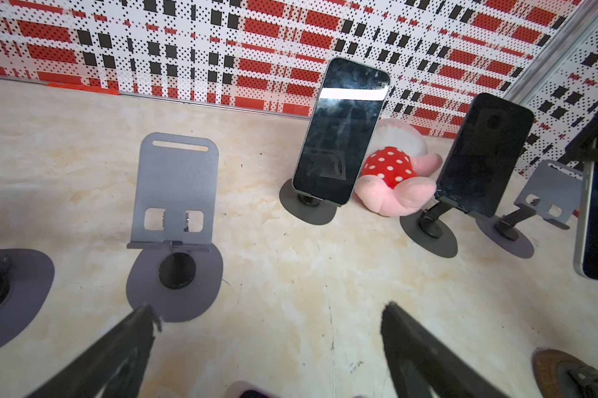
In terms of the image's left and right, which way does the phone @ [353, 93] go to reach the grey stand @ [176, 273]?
left
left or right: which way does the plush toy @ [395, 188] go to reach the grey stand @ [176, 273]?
left
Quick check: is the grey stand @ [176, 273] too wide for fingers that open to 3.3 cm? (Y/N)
Y
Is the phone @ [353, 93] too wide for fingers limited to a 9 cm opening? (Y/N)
N
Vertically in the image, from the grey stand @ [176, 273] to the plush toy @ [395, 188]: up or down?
up
